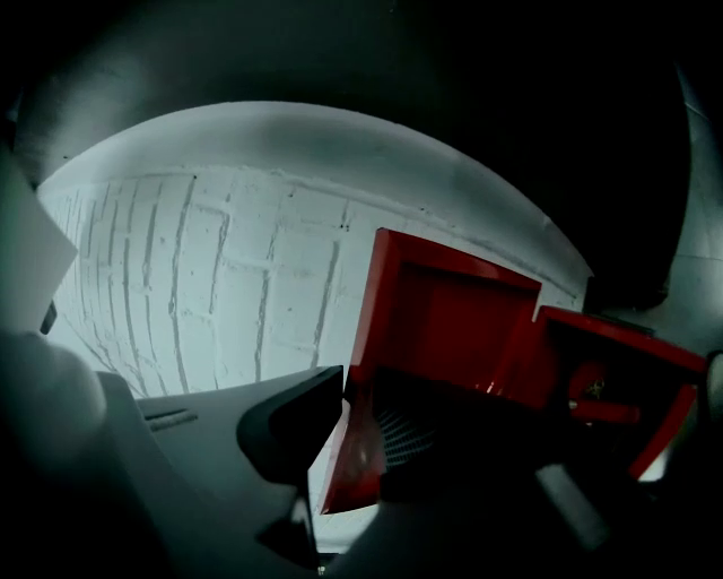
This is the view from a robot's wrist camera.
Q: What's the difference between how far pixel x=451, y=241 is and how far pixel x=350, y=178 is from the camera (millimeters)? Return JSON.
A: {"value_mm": 29}
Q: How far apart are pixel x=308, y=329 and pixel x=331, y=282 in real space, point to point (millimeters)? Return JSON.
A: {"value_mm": 58}
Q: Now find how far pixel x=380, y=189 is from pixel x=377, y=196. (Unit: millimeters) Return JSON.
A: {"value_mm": 7}
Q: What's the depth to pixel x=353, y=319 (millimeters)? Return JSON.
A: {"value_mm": 181}
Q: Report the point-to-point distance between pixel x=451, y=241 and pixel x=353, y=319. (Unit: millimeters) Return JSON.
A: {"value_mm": 139}
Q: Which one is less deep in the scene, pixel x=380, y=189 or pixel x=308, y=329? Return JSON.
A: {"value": "pixel x=380, y=189"}
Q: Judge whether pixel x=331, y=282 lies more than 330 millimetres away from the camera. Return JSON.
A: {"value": false}
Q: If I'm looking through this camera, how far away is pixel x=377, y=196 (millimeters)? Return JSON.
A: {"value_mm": 155}
